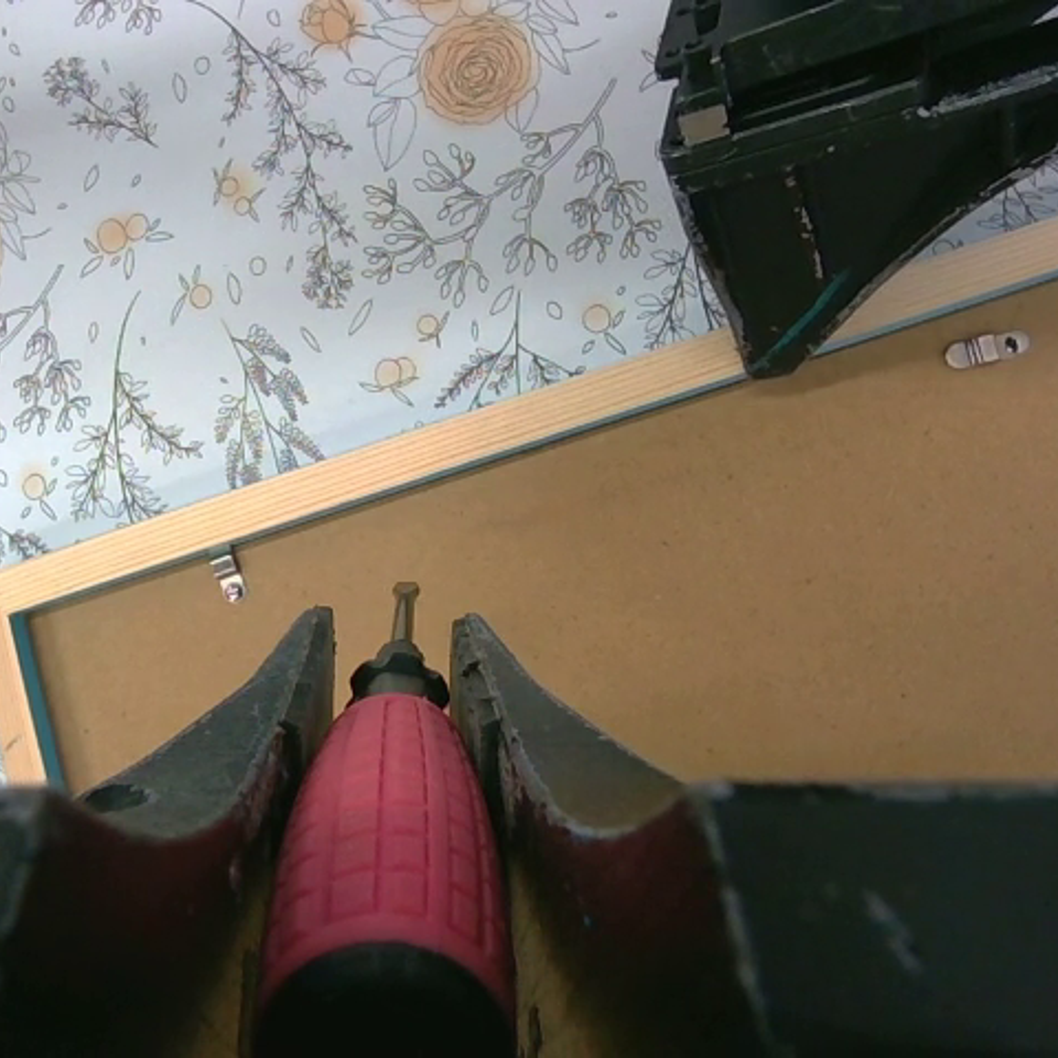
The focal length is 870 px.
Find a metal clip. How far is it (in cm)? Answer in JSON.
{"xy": [223, 563], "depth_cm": 28.0}
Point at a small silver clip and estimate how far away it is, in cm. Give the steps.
Position in the image: (977, 351)
Edge pixels: (945, 358), (1027, 340)
Apparent span = √((1027 - 945)² + (358 - 340)²) = 84 px
Actual span ≈ 2.3 cm
Depth = focal length · actual span / apparent span = 870 · 2.3 / 84 = 23.8 cm
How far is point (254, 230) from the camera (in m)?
0.299
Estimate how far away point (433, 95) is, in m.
0.292
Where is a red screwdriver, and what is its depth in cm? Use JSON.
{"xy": [386, 953], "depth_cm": 7.4}
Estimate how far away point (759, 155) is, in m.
0.175
